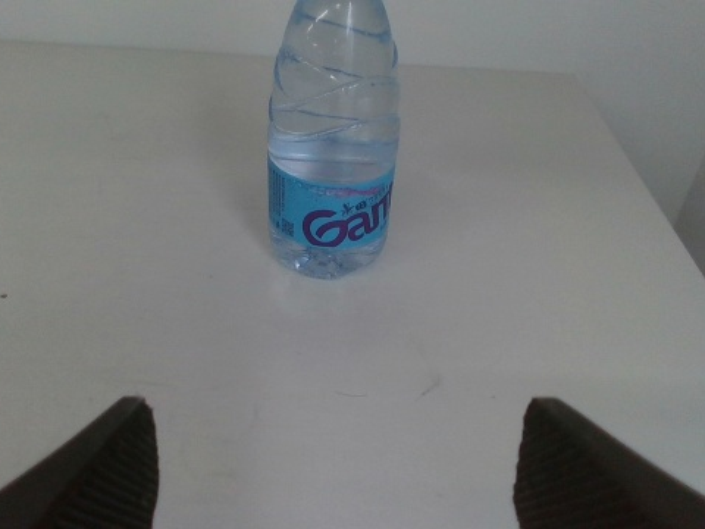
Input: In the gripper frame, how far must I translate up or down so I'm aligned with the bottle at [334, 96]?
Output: 0.039 m up
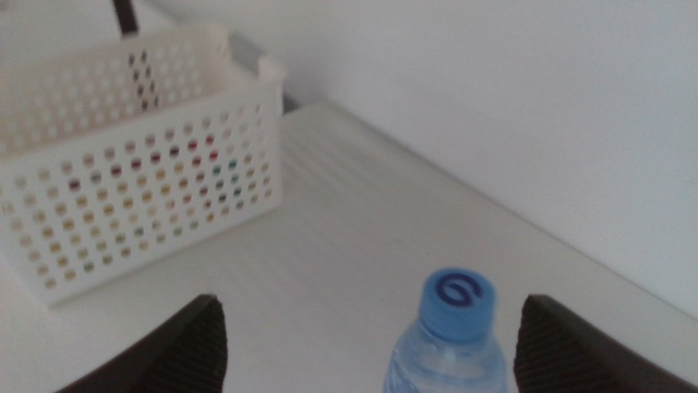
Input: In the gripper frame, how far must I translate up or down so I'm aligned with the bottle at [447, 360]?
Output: 0.067 m down
